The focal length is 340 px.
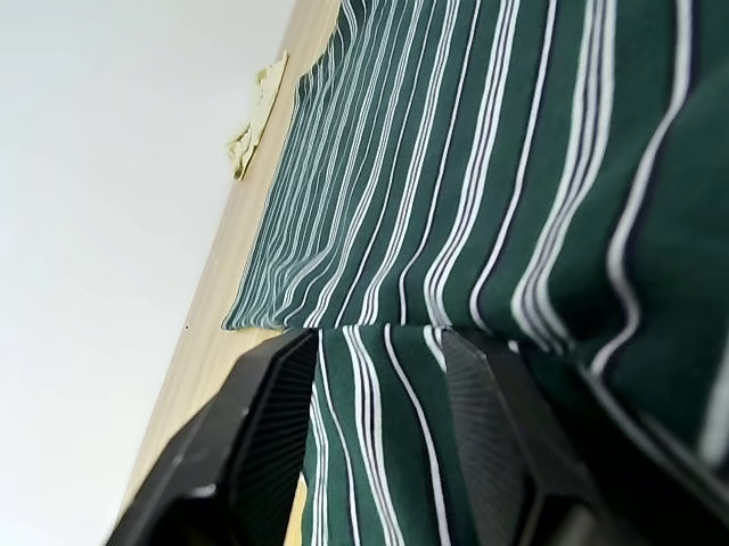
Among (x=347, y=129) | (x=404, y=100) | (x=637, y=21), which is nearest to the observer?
(x=637, y=21)

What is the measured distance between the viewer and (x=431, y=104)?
6.87 inches

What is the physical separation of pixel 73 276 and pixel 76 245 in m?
0.053

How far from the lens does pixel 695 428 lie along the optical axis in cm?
6.6

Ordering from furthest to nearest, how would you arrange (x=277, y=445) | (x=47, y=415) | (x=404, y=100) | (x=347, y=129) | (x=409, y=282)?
1. (x=47, y=415)
2. (x=347, y=129)
3. (x=404, y=100)
4. (x=409, y=282)
5. (x=277, y=445)

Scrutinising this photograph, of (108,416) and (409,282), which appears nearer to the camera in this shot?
(409,282)

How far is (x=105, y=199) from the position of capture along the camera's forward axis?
0.588 metres

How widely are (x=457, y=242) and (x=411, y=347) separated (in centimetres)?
4.5

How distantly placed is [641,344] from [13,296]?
75.5 centimetres

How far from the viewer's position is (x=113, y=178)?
593 millimetres

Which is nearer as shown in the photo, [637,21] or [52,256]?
[637,21]

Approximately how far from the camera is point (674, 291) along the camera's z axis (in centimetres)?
7.2

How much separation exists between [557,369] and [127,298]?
2.353 ft

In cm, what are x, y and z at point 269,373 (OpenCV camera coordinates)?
(-2.0, 1.5, 6.7)

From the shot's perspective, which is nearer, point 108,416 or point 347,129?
point 347,129

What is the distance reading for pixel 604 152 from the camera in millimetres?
94

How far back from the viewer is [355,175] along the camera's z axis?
9.19 inches

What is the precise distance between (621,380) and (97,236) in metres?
0.736

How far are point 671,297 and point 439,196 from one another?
0.092m

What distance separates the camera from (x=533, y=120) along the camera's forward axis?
0.116 m

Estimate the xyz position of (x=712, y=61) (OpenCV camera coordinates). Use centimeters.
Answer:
(7.8, -5.4, 7.6)

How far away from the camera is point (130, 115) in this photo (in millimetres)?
603

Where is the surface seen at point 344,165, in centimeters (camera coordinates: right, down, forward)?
(-2.0, -9.7, 25.6)
